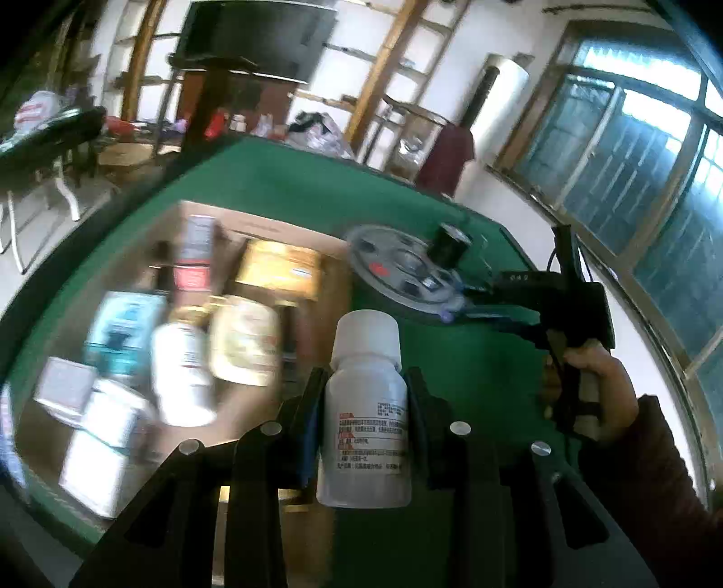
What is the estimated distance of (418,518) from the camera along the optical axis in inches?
6.04

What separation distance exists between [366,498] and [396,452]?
0.019 metres

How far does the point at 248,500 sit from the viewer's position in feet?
0.154

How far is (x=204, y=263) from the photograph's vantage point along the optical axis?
20.4 cm

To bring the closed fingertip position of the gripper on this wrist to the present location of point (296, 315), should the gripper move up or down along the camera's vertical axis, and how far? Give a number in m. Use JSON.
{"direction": "up", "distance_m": 0.029}

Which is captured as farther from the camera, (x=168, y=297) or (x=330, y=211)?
(x=330, y=211)

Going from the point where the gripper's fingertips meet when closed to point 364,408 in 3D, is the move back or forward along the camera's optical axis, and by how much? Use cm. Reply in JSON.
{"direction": "back", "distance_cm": 4.4}

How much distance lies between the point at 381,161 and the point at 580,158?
1458mm

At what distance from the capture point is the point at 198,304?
20.4cm

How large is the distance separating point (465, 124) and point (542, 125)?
657 mm

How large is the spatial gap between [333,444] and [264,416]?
100 mm

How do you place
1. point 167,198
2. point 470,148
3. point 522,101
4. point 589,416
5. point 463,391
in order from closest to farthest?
point 589,416, point 463,391, point 167,198, point 470,148, point 522,101

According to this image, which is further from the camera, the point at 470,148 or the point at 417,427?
the point at 470,148

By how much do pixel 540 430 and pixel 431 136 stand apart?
4.271 ft

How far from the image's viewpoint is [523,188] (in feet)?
4.913

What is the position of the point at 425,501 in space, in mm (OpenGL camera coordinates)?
(46, -142, -164)

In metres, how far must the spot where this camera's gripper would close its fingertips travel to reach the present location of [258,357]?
0.080

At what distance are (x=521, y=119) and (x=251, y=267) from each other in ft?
7.244

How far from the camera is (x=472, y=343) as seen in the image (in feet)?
1.029

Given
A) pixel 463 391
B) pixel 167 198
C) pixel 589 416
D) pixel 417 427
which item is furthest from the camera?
pixel 167 198

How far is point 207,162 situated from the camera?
41.0 cm

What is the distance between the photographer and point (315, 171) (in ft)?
1.725

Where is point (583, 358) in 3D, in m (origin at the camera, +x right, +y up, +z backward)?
(0.190, -0.044, -0.181)

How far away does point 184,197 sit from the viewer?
12.26 inches

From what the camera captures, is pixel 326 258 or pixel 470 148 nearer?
pixel 326 258

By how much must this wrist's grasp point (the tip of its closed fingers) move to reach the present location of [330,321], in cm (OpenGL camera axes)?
(-2.7, 2.3, -10.5)

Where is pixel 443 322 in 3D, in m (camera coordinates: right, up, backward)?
(0.096, -0.018, -0.320)
